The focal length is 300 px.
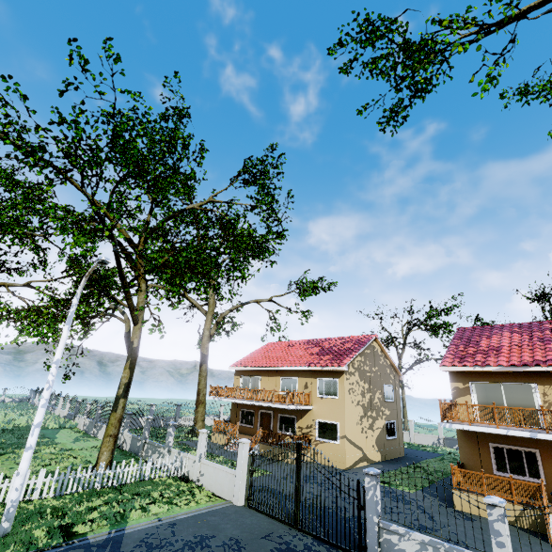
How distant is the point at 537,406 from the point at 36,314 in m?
27.7

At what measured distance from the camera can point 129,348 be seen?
17877 mm

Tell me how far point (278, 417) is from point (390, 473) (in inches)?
368

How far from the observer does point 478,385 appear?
66.3ft

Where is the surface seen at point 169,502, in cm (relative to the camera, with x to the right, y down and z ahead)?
(-458, 979, 1298)

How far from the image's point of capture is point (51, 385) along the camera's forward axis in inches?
415

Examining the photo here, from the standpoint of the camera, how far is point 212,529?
10.6 meters

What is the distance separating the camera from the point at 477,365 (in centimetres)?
1690

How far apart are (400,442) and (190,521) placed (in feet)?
72.4

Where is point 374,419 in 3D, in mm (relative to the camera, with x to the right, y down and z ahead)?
(8074, 11778, 24507)

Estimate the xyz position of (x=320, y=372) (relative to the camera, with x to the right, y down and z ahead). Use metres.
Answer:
(3.56, 7.81, 24.13)

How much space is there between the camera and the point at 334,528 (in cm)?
1150

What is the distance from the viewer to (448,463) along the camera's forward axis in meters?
24.9

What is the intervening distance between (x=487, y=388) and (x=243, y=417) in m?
20.3

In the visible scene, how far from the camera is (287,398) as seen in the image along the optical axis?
2203 centimetres

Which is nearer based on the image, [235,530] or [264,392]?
[235,530]

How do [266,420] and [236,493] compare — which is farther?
[266,420]

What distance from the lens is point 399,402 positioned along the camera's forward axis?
28.4 meters

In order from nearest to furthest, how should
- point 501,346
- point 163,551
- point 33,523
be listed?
point 163,551 < point 33,523 < point 501,346

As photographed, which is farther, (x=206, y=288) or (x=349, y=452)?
(x=349, y=452)

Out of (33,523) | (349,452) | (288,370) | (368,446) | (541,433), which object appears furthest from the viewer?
(288,370)

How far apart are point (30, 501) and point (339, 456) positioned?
1725 centimetres

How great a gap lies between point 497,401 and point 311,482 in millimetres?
14302
